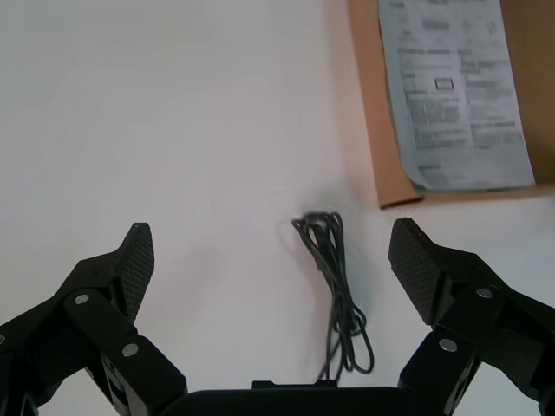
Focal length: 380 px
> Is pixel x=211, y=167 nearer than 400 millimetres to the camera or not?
yes
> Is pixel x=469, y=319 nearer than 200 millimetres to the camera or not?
yes
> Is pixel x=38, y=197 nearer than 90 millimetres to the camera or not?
no
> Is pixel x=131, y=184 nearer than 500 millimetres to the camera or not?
yes
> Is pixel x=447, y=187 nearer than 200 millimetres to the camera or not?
no
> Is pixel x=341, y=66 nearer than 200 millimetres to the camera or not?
no
